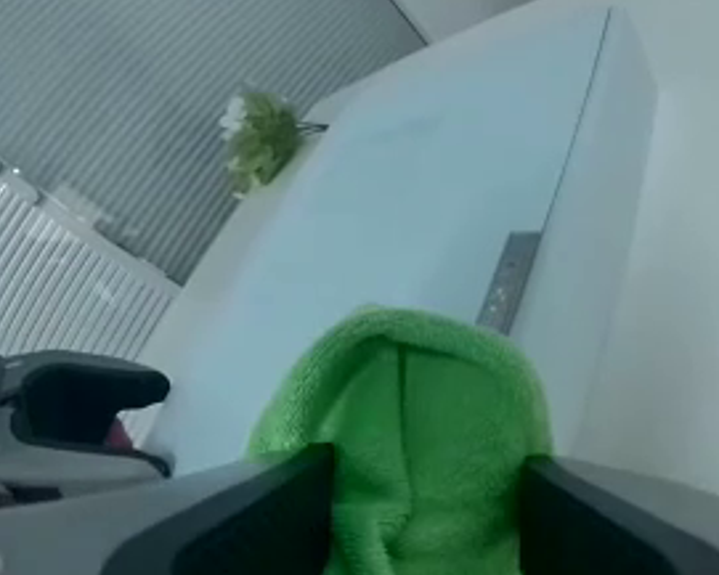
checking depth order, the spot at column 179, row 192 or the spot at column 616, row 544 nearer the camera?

The spot at column 616, row 544.

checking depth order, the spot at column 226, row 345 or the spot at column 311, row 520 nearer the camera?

The spot at column 311, row 520.

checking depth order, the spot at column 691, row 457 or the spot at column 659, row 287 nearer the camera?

The spot at column 691, row 457.

